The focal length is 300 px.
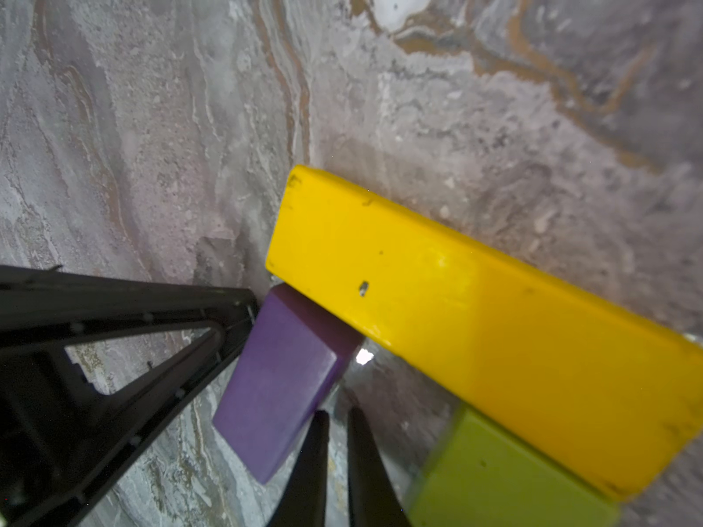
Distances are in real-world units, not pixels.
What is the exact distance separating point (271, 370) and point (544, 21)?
0.104 meters

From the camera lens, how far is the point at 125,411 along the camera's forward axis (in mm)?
89

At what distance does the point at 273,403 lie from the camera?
0.300 feet

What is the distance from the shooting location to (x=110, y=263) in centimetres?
14.9

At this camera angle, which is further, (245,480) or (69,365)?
(245,480)

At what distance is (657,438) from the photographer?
0.054m

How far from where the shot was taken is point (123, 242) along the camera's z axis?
0.462 ft

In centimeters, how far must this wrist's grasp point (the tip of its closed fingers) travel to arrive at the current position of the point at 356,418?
1.1

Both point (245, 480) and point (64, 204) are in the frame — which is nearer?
point (245, 480)

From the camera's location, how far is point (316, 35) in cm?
8.3

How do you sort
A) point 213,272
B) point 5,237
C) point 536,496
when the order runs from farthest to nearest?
point 5,237 → point 213,272 → point 536,496

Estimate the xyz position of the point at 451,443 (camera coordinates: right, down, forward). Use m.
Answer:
(0.023, 0.039, 0.071)

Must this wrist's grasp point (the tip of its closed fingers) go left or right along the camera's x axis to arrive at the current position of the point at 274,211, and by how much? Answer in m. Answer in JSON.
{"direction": "left", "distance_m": 0.021}

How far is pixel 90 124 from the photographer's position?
137 mm

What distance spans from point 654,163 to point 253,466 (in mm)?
128

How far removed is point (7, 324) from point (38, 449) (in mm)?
35

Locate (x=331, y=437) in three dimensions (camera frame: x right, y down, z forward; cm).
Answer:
(-0.7, 5.6, 10.4)

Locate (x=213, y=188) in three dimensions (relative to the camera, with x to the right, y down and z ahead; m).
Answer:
(-0.053, -0.027, 0.109)

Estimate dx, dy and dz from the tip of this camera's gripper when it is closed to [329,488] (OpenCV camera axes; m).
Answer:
(-0.003, 0.027, 0.013)

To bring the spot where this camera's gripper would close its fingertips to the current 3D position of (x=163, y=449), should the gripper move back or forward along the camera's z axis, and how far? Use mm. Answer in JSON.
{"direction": "forward", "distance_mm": 59}

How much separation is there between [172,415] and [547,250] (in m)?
0.111

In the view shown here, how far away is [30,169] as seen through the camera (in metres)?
0.173

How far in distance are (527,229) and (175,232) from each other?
0.127m

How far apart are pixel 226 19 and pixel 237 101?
0.024 metres

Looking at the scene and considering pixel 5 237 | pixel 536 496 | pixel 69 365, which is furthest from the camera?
pixel 5 237

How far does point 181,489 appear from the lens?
0.153 metres
